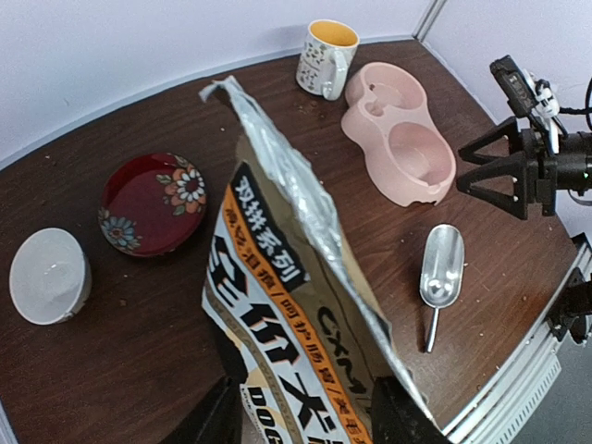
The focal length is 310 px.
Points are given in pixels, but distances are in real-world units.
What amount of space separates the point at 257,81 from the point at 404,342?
1.643 ft

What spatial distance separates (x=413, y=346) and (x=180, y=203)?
379mm

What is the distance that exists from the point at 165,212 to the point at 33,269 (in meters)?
0.201

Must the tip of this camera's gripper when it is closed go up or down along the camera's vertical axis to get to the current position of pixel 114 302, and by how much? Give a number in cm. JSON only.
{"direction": "down", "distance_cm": 3.7}

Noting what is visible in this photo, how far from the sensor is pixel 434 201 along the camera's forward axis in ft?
1.610

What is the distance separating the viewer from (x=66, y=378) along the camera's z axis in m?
0.289

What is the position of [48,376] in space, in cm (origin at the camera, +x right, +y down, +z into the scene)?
(-33.6, 19.1, 28.2)

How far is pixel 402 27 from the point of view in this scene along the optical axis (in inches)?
27.19

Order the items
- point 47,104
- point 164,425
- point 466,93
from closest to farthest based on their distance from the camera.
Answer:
1. point 164,425
2. point 47,104
3. point 466,93

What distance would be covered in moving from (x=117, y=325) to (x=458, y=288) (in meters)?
0.466

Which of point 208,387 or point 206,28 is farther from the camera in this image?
point 206,28

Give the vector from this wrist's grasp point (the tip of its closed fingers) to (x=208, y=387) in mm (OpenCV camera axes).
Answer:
(-116, 134, 239)

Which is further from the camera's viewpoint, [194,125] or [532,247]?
[532,247]

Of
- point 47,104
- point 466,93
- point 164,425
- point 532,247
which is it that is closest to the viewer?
point 164,425

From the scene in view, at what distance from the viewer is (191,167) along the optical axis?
0.414 meters

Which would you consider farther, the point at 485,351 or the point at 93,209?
the point at 485,351

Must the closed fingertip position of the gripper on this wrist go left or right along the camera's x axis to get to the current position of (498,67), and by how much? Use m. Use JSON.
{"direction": "right", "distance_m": 0.167}

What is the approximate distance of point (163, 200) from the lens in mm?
399

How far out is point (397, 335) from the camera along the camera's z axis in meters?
0.403

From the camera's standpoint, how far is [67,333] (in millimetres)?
311

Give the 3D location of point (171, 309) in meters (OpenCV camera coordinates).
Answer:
(-0.165, 0.097, 0.357)

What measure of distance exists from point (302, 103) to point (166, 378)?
482 mm

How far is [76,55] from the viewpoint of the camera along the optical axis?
336 millimetres

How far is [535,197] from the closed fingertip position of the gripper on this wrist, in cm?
26.5

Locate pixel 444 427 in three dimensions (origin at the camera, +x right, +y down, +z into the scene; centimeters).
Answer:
(20.5, 28.6, 36.1)

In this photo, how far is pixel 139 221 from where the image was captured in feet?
1.250

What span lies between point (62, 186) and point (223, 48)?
37.4 centimetres
